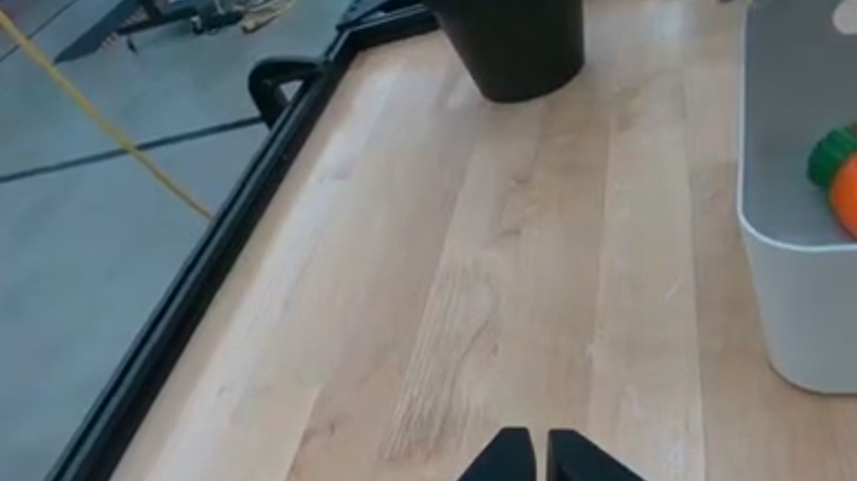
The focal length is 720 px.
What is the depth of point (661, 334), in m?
0.32
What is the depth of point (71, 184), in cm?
302.3
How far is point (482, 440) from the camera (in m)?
0.31
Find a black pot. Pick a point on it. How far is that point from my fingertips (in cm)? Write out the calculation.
Where the fingertips would meet: pixel (544, 467), depth ≈ 11.0 cm
Black pot: pixel (506, 18), depth ≈ 45.5 cm
Ahead = object depth − fingertip depth = 45.5 − 11.0 = 34.5 cm
Right of the fingertips ≈ 0.8 cm
Down from the fingertips ≈ -22.6 cm
Distance = √(ahead² + right² + down²) = √(34.5² + 0.8² + (-22.6)²) = 41.3 cm
